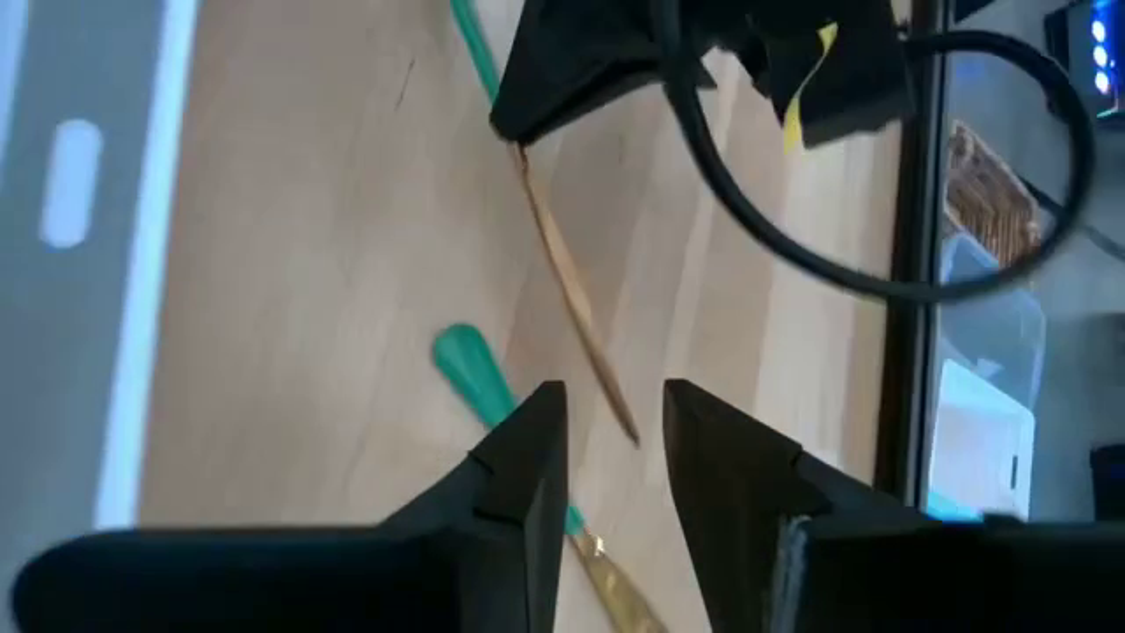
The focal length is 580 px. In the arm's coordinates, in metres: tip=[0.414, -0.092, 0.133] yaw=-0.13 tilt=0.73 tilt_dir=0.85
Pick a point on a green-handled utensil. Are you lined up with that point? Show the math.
Green-handled utensil: pixel (466, 363)
Going straight down, the gripper lands at: (433, 433)
Offset right in the image ≈ 0.010 m
Offset up in the image ≈ 0.029 m
Image right, in the arm's axes = (cos(yaw), sin(yaw)) = (cos(-0.13), sin(-0.13)) = (0.992, -0.130)
Image up, in the arm's axes = (-sin(yaw), cos(yaw)) = (0.130, 0.992)
Move = offset right × image right + offset up × image up = 0.010 × (0.992, -0.130) + 0.029 × (0.130, 0.992) = (0.014, 0.027) m
New position = tip + move = (0.414, -0.092) + (0.014, 0.027) = (0.428, -0.065) m
Distance to move = √(0.014² + 0.027²) = 0.030 m
Lined up (within 0.02 m)? 0.030 ≥ 0.02, so no
